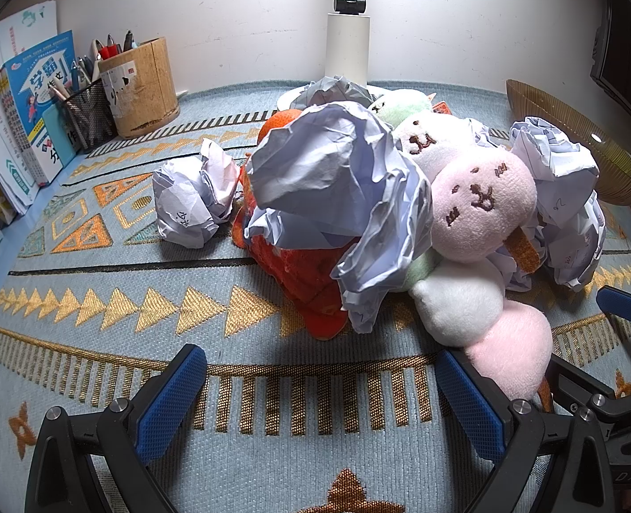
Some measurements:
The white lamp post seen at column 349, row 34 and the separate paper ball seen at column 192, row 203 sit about twenty-four centimetres from each other.
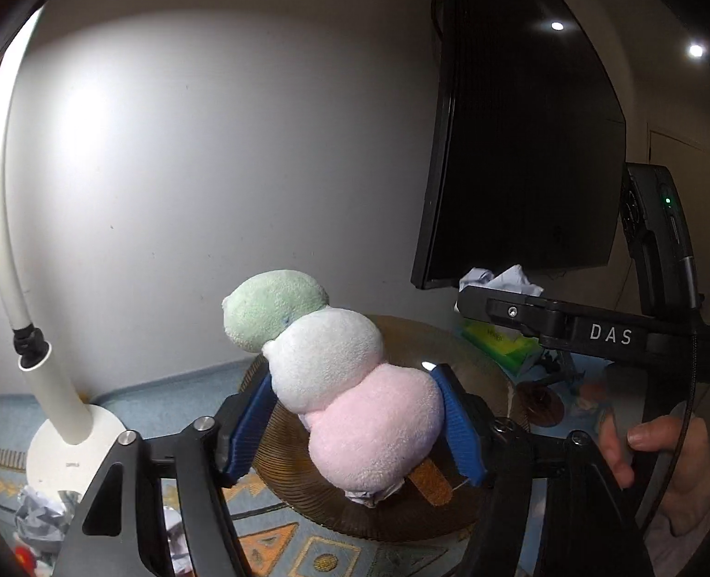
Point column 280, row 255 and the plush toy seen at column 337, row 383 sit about twenty centimetres from each other.
